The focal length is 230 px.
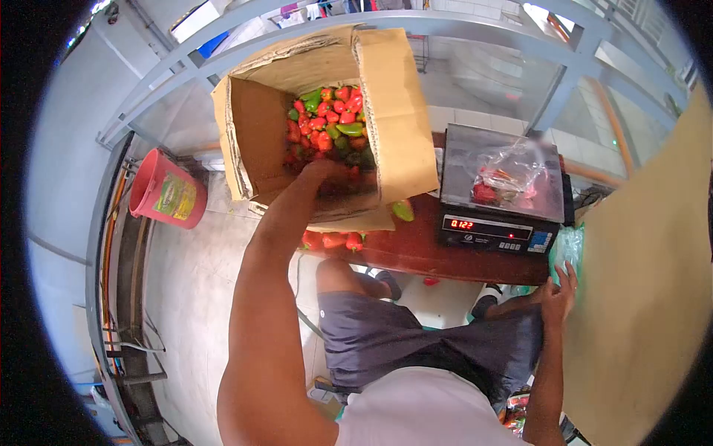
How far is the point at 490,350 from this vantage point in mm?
405

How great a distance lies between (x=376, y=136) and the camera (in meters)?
0.336

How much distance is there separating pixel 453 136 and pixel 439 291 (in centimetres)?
73.6

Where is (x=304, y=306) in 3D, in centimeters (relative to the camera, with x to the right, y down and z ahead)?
(-36.6, 47.5, 102.5)

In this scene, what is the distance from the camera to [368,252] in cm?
61.0

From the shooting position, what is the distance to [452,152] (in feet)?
1.743

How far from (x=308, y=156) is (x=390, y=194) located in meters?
0.373

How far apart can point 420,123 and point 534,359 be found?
570 millimetres

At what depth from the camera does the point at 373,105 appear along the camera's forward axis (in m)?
0.319

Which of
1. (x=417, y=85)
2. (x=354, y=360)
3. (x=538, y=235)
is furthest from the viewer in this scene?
(x=538, y=235)

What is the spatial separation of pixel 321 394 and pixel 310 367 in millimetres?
248

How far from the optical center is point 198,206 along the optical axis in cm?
129.3

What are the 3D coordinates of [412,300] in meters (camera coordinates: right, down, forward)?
(0.153, 0.403, 0.972)

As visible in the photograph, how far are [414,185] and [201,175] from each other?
1.854 metres

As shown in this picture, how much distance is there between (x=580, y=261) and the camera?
1.471ft

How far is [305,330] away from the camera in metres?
0.988

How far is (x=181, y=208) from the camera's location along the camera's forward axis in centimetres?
112.9

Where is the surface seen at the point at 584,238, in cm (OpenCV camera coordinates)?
(58.6, 7.8, 44.8)

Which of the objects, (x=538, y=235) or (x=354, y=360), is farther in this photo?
(x=538, y=235)

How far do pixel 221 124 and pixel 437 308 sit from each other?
1.070 metres

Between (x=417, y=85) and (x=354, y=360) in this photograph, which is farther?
(x=354, y=360)

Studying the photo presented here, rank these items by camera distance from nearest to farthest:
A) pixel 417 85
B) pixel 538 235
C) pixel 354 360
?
1. pixel 417 85
2. pixel 354 360
3. pixel 538 235
